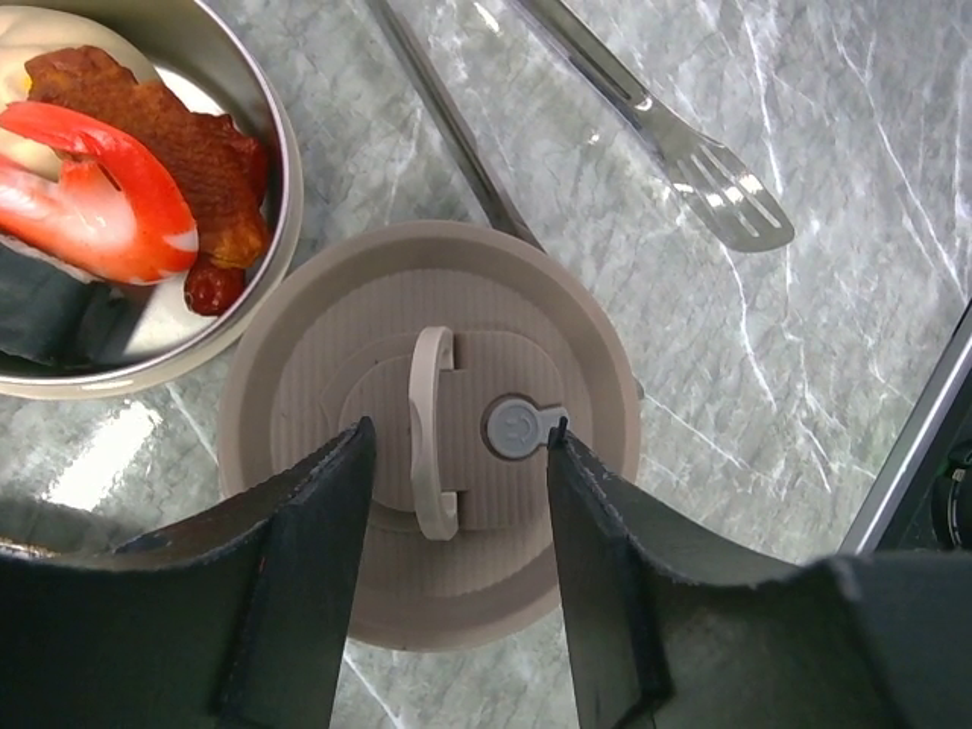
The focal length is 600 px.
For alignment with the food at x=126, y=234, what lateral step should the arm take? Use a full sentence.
The left/right gap between the gripper fingers and the food at x=126, y=234 measures 8.3 cm to the left.
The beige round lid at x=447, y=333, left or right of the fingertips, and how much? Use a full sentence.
Measured sideways from the fingers, the position of the beige round lid at x=447, y=333 is 0.4 cm to the left.
